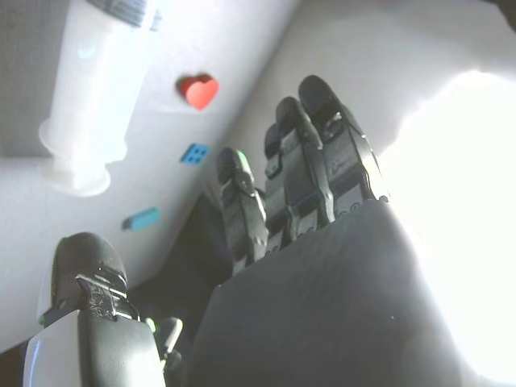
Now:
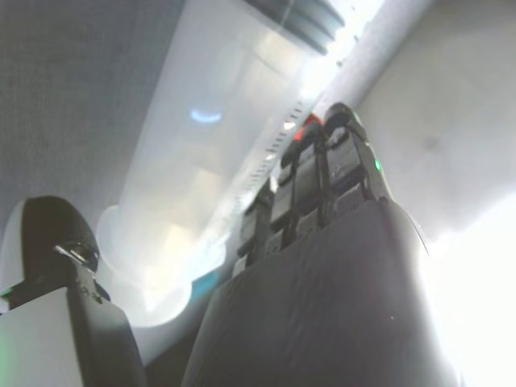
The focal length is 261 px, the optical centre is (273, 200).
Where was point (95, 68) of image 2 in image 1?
[31, 31]
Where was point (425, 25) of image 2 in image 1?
[308, 12]
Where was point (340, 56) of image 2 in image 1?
[147, 25]
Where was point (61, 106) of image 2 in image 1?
[15, 50]
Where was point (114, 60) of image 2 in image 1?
[41, 27]
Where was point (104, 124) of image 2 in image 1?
[40, 62]
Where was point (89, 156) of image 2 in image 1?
[33, 81]
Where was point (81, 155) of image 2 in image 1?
[29, 79]
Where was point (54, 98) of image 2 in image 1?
[11, 45]
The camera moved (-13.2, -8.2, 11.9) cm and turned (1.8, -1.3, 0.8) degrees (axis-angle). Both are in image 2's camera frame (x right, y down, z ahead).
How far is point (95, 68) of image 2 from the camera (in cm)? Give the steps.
In image 1: (31, 31)
Lens distortion: too large to triangulate
Estimated depth ≈ 11.0 cm
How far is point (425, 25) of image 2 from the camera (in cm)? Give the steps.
In image 1: (308, 12)
Lens distortion: small
Corrected for the turn = (308, 12) rotated by (-1.8, 1.3, -0.8) degrees = (311, 23)
Shift in x = 311 - 425 = -114 px
Pixels from centre = 311 - 273 = 38 px
Depth = (focal length × move right - pixels from centre × move ahead) / shift = (261 × (-13.2) - 38 × 11.9) / (-114) = (-3445.2 - 452.2) / (-114) = -3897.4 / (-114) = 34.2 cm
